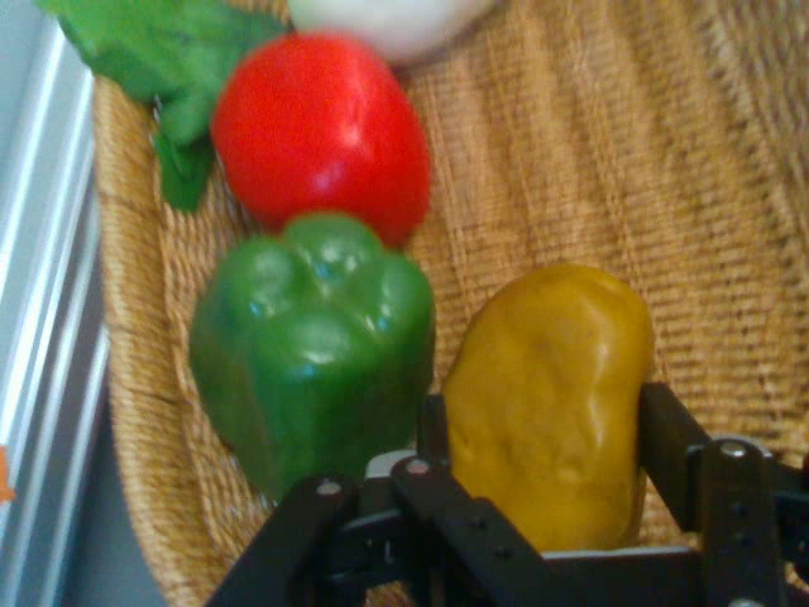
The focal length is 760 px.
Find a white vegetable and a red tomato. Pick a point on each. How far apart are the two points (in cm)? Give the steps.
White vegetable: at (379, 19), depth ≈ 27.2 cm
Red tomato: at (322, 133), depth ≈ 24.4 cm
Difference across the image ≈ 4.9 cm
Depth difference = 27.2 - 24.4 = 2.8 cm
Distance = √(difference across the image² + depth difference²) = √(4.9² + 2.8²) = 5.6 cm
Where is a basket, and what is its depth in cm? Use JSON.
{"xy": [607, 165], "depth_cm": 27.7}
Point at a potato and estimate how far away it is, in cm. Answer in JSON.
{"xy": [550, 392], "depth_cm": 17.4}
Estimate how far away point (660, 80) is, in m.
0.280
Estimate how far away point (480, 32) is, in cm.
30.6
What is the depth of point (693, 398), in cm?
24.9
